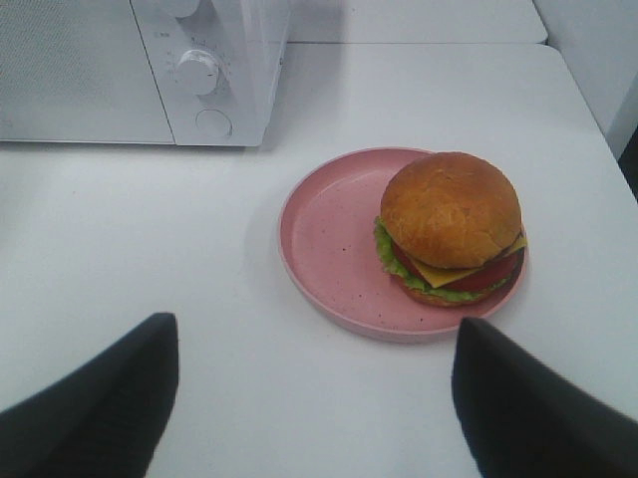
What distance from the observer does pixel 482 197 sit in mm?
334

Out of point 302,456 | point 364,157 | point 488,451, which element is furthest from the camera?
point 364,157

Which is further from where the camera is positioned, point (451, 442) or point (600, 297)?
point (600, 297)

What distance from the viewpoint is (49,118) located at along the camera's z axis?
49.3cm

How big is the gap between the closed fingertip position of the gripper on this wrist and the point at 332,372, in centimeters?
25.7

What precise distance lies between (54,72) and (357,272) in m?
0.325

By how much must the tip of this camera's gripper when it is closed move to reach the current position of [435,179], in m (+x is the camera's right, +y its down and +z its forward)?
(0.080, -0.060, 0.224)

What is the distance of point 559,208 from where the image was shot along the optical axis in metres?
0.462

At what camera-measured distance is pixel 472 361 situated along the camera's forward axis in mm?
109

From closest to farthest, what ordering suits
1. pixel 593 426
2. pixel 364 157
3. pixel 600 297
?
pixel 593 426, pixel 600 297, pixel 364 157

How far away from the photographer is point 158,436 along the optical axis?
108mm

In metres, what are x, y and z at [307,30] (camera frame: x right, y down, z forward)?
(-0.017, -0.268, 0.704)

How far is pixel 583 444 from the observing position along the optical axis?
0.228ft

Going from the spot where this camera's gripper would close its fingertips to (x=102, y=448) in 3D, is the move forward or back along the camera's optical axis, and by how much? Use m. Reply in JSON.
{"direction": "back", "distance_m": 0.041}

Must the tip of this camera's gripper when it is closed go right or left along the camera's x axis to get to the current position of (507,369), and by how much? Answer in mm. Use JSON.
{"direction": "right", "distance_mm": 35}

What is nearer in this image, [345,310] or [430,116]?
[345,310]

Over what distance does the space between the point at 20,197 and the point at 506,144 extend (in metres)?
0.499

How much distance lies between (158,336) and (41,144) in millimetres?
546

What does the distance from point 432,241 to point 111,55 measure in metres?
0.320

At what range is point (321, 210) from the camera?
46.7 centimetres

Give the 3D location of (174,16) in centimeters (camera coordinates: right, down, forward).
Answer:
(-11.4, -16.2, 39.7)

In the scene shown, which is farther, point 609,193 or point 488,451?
point 609,193

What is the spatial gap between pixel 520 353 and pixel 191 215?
41.2 centimetres

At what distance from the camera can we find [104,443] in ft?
0.264

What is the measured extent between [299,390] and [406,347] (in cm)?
8.6

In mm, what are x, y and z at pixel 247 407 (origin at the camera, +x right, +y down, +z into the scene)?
(-50, 131, 352)

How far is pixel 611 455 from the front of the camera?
0.066 meters
